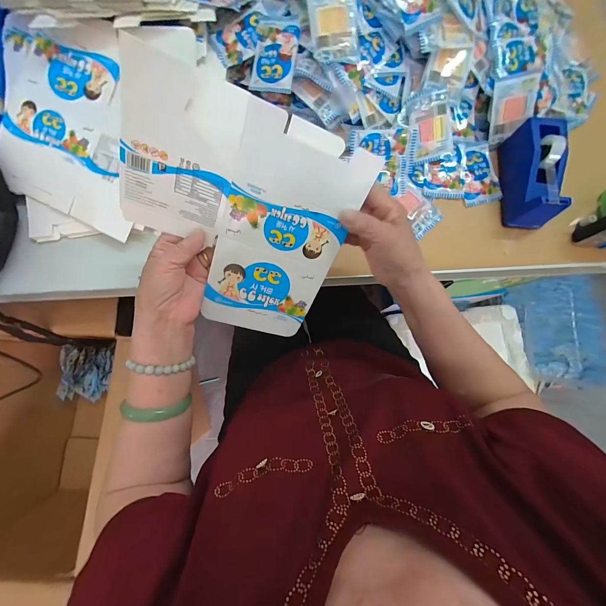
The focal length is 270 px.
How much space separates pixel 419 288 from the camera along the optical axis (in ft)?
1.03

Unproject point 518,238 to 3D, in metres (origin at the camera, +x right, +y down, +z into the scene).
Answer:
(0.348, -0.104, 0.443)

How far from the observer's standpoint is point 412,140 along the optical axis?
1.452ft

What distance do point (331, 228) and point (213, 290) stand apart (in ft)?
0.56

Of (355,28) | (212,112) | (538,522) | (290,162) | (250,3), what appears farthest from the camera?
(250,3)

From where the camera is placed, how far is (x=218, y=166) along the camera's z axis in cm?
27.2

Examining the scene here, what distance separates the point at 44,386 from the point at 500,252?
97.7 cm

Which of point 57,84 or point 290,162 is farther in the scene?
point 57,84

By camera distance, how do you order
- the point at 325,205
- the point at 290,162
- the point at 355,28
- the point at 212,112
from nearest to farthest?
1. the point at 212,112
2. the point at 290,162
3. the point at 325,205
4. the point at 355,28

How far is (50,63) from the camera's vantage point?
40.1 cm

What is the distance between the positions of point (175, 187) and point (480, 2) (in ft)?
1.77

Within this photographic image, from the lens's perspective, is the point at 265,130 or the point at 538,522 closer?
the point at 538,522

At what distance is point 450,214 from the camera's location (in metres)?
0.46

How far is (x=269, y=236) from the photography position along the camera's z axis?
0.32 m

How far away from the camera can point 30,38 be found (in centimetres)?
40.9

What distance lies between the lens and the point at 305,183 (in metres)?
0.29

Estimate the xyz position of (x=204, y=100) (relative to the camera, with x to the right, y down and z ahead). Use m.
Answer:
(-0.086, -0.177, 0.239)

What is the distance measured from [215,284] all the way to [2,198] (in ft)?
1.19

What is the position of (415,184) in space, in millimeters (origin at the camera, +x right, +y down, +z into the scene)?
(185, -195, 452)

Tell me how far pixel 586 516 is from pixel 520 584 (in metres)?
0.08

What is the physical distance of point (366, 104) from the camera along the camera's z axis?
0.43 meters

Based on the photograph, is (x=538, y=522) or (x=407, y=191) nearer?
(x=538, y=522)

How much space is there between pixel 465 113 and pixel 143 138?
19.07 inches
